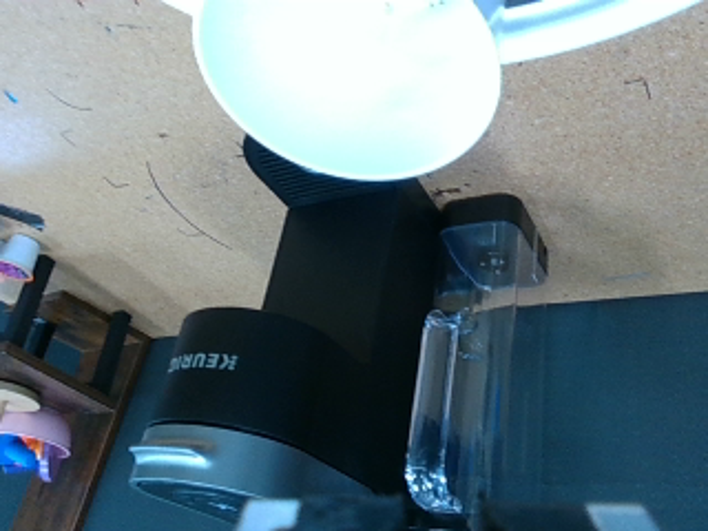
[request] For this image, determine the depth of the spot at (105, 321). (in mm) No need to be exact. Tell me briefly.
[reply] 1040mm or so.
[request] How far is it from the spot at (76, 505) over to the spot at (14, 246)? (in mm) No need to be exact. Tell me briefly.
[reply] Roughly 379mm.
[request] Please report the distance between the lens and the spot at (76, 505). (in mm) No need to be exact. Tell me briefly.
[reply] Depth: 956mm.
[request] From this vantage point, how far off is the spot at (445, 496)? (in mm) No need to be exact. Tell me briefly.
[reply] That's 464mm.
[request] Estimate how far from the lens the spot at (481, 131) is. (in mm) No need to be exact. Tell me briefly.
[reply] I'd estimate 169mm.
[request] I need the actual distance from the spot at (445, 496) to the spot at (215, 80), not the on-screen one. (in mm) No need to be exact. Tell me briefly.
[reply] I'd say 370mm.
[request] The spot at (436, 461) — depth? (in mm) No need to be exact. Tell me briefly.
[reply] 462mm, roughly.
